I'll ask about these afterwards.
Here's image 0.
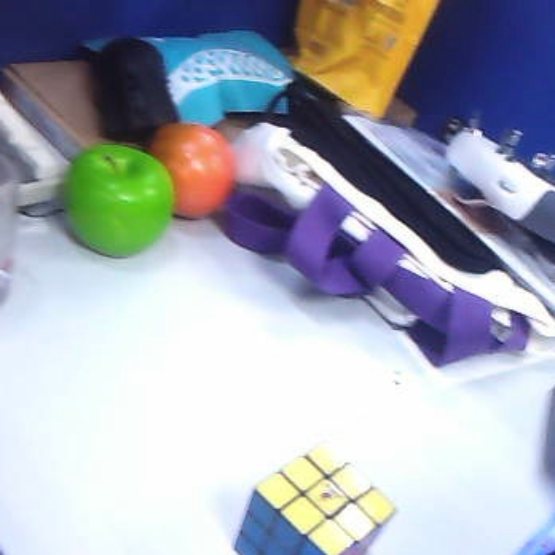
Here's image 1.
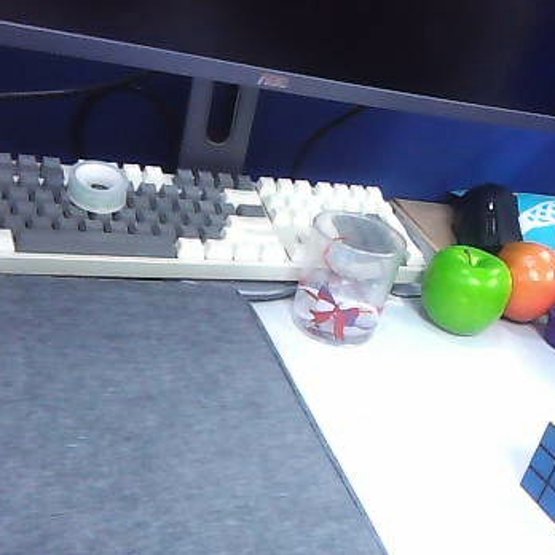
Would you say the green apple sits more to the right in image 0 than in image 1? No.
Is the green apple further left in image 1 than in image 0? No.
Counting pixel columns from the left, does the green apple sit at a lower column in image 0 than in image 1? Yes.
